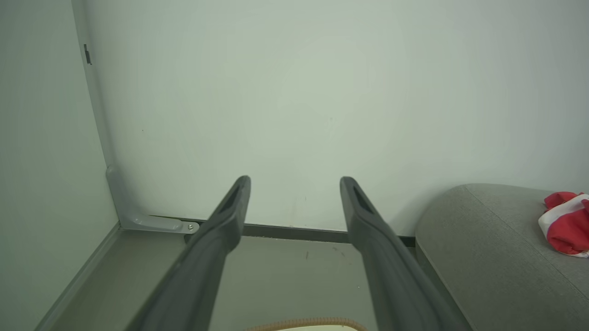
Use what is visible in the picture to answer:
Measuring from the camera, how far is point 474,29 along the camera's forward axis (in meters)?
0.442

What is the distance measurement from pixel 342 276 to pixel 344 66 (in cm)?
56.9

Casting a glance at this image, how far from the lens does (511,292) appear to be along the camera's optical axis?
1.304ft

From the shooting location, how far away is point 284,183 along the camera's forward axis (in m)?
0.618

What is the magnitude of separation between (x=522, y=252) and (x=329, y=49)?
56.4 cm

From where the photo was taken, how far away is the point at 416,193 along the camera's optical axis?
66.9 cm

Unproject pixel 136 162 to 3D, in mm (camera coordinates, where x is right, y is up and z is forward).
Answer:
(-422, 39, 550)

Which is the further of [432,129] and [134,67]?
[432,129]

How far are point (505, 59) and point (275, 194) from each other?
2.156 feet

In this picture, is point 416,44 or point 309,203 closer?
point 416,44

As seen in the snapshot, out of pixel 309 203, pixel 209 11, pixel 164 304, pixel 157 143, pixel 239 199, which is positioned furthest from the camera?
pixel 309 203

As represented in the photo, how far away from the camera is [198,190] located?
60.9 centimetres

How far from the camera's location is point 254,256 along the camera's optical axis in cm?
64.7

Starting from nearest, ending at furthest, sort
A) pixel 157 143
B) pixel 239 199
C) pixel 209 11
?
pixel 239 199, pixel 209 11, pixel 157 143

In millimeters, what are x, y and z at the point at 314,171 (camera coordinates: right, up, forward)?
(48, 16, 605)

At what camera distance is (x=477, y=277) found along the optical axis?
0.466 m

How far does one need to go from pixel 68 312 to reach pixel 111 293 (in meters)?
0.079

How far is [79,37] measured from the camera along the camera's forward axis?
381mm

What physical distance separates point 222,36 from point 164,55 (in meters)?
0.128

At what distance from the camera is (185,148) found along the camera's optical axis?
542mm

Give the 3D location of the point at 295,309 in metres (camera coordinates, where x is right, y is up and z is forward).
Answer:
(-0.007, -0.334, 0.541)

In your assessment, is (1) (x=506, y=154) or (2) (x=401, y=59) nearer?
(2) (x=401, y=59)

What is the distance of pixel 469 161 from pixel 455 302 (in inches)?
15.14
